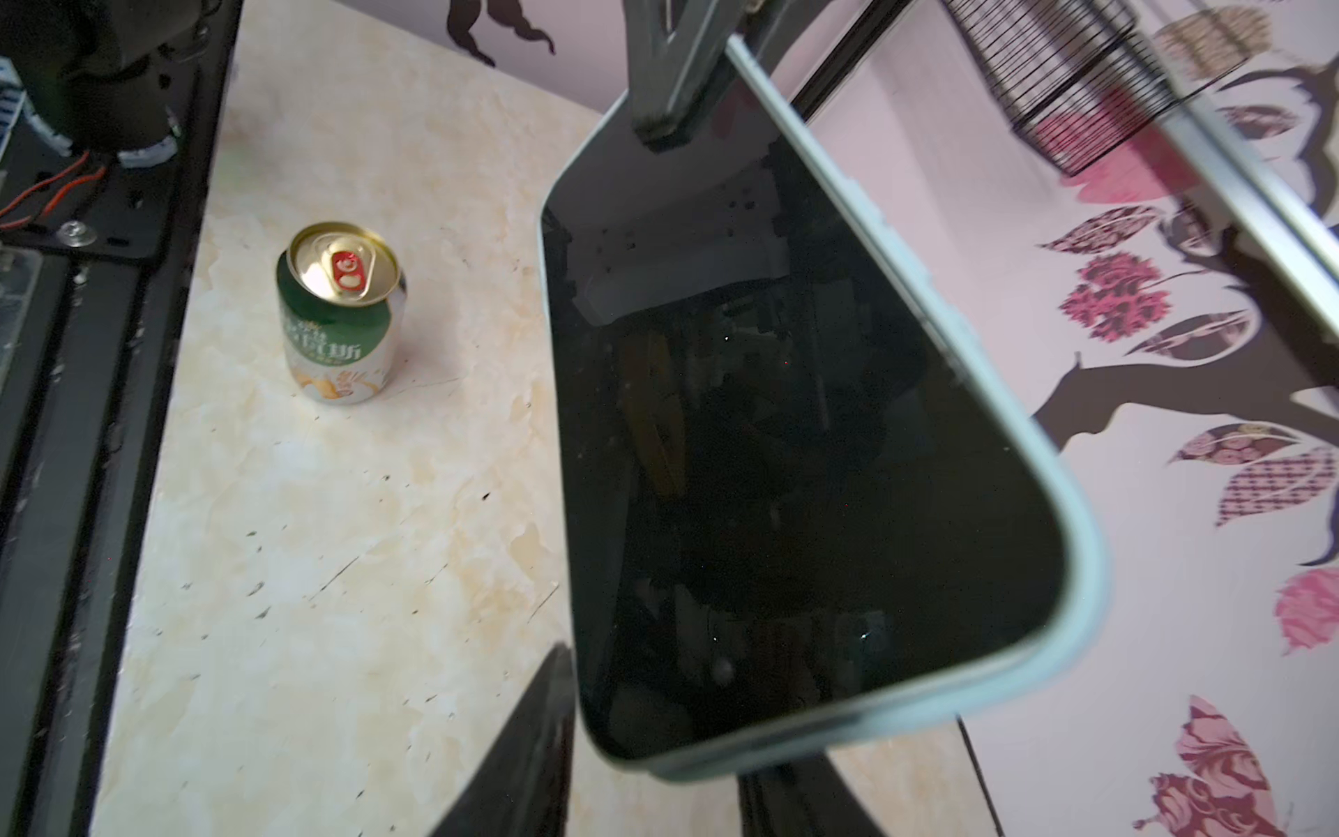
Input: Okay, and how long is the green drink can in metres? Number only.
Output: 0.115
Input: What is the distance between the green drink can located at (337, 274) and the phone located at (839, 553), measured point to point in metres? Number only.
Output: 0.293
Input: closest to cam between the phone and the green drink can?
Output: phone
